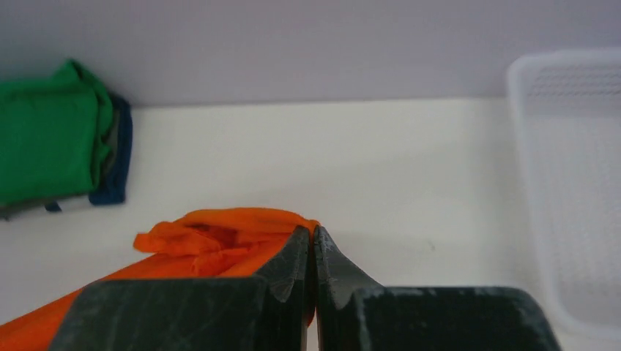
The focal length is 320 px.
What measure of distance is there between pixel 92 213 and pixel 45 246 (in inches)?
3.66

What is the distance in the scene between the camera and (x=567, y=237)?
0.428 meters

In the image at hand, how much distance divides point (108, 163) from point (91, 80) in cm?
14.2

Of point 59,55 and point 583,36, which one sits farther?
point 59,55

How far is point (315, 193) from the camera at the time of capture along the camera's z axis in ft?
1.652

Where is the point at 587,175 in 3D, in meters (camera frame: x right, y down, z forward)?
(0.392, -0.007, 0.454)

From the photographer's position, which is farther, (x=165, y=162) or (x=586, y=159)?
(x=165, y=162)

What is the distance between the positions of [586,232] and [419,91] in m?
0.308

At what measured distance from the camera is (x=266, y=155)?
539 mm

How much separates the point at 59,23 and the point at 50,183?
236mm

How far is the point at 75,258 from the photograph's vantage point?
51.9 centimetres

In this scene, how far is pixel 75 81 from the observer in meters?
0.504

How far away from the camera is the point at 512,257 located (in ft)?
1.419

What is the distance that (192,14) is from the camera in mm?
411

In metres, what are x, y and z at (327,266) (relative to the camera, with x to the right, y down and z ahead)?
(0.003, 0.025, 0.093)

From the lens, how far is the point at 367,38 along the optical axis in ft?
1.406

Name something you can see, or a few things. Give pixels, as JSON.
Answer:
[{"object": "orange t-shirt", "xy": [213, 237]}]

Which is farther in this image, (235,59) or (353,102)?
(353,102)
